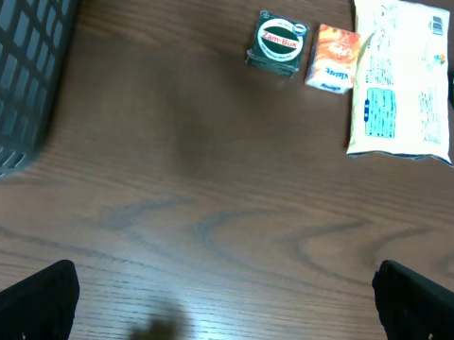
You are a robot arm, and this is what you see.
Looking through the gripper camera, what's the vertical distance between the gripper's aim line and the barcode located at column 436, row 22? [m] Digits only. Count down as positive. -0.07
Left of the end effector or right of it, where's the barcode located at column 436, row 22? right
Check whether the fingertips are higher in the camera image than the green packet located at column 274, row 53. no
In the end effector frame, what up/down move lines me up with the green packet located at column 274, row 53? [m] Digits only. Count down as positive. -0.04
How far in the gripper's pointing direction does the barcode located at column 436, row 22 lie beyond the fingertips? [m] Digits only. 0.35
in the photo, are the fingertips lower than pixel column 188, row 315 no
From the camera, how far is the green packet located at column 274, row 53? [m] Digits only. 0.36
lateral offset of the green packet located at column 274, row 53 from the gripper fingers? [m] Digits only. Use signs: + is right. 0.06
